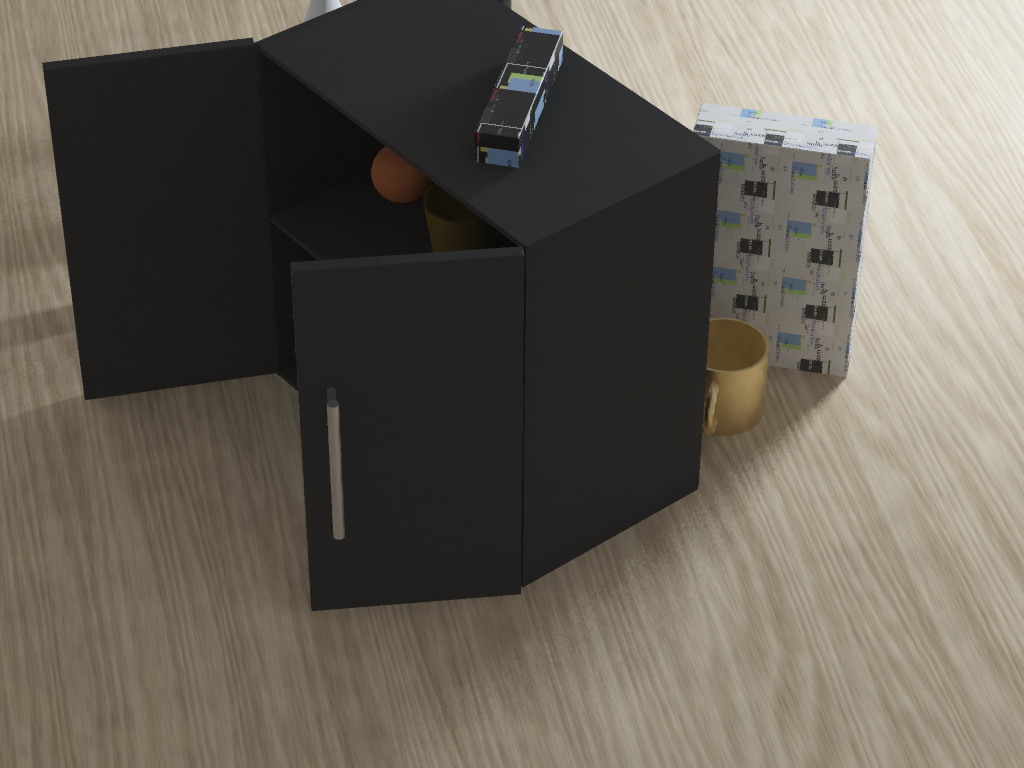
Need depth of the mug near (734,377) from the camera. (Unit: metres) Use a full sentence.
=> The camera sees the mug near (734,377) at a depth of 2.77 metres.
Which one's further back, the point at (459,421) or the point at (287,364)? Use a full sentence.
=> Comparing the point at (287,364) and the point at (459,421), the more distant object is the point at (287,364).
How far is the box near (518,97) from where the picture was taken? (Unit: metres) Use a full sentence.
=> From the viewpoint of this photo, the box near (518,97) is 2.50 metres away.
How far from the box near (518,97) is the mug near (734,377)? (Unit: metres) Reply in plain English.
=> Straight-line distance, the mug near (734,377) to the box near (518,97): 0.43 metres.
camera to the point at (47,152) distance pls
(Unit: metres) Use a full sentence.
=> Seen from the camera, the point at (47,152) lies at a depth of 3.20 metres.
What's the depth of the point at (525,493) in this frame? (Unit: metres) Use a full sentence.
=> The point at (525,493) appears at a camera distance of 2.57 metres.
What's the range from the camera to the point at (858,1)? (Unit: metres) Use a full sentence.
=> Measured from the camera, the point at (858,1) is 3.46 metres away.
